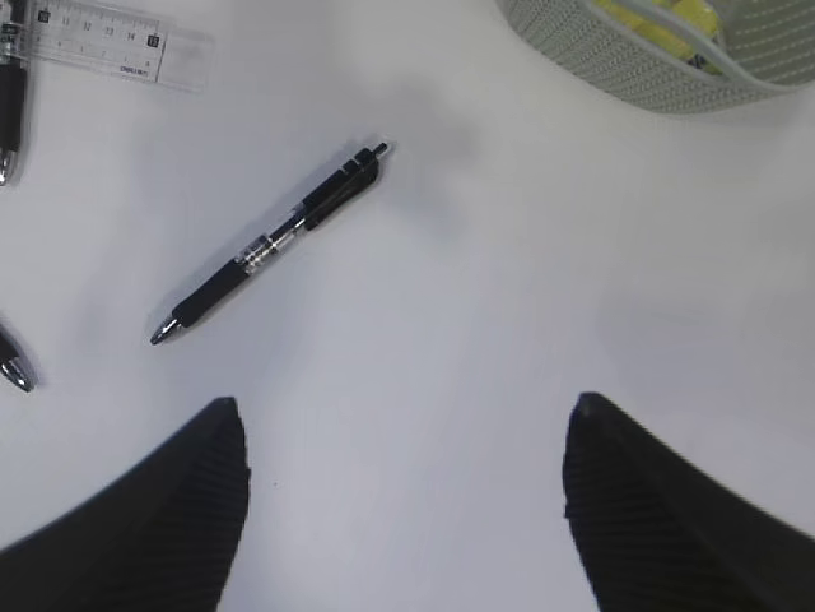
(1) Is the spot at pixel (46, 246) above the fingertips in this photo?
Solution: yes
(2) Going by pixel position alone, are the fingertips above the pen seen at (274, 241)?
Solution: no
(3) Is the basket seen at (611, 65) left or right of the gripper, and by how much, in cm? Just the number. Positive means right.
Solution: 10.2
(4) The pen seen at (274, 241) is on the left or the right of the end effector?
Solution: left
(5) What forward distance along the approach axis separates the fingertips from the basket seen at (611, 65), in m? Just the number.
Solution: 0.209
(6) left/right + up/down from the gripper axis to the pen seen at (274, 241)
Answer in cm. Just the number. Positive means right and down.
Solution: [-6.0, 3.4]
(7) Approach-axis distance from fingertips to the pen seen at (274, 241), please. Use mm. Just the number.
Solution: 186
